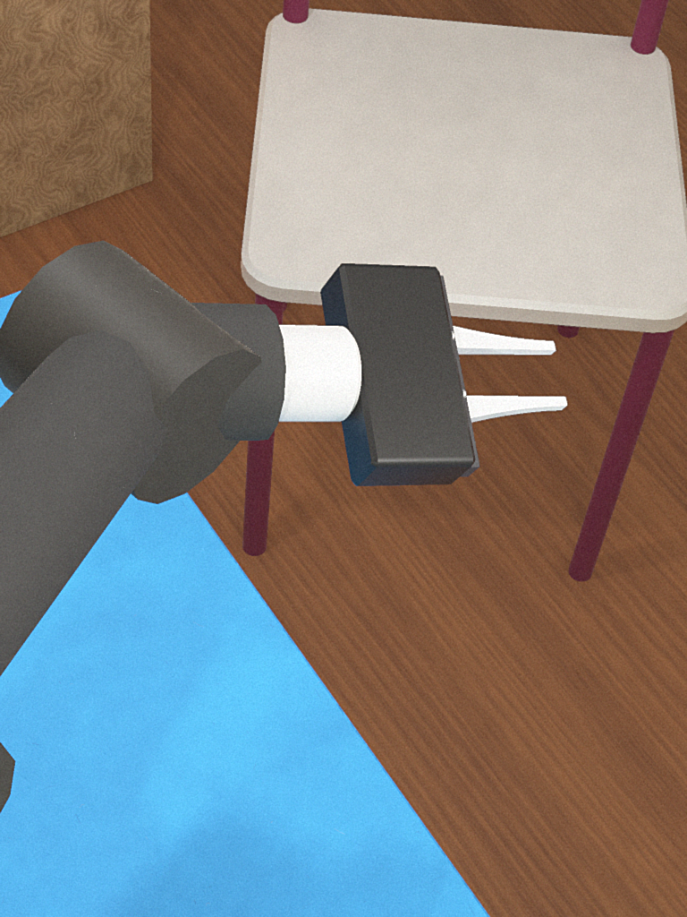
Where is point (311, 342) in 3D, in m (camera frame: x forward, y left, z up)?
(0.881, 0.016, 0.059)

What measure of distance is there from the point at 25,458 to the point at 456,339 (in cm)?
30.0

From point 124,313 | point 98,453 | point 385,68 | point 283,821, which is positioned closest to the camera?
point 98,453

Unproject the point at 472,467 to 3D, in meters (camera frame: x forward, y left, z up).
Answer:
(0.910, -0.068, -0.005)

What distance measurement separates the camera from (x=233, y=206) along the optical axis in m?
2.34

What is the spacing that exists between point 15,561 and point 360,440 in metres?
0.26

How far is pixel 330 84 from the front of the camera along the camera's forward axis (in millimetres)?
1804

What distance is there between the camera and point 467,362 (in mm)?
2197

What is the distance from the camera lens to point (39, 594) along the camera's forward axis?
0.69 m

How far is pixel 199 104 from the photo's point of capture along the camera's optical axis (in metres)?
2.46

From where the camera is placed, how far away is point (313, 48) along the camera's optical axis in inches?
72.35

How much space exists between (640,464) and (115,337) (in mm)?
1380

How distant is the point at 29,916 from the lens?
3.324 feet

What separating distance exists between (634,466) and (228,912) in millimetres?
1198

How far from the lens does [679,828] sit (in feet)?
5.96

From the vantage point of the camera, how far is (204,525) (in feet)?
3.92

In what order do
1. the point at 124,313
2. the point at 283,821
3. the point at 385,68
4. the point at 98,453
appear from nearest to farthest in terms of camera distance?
the point at 98,453
the point at 124,313
the point at 283,821
the point at 385,68

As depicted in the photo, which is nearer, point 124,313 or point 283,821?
point 124,313

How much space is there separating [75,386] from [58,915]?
1.271ft

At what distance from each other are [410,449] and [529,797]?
3.347 feet

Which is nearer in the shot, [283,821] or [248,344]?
[248,344]

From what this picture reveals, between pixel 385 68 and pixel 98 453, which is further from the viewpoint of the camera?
pixel 385 68

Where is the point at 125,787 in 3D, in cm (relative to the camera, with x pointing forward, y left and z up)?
(106.8, 13.5, -20.3)
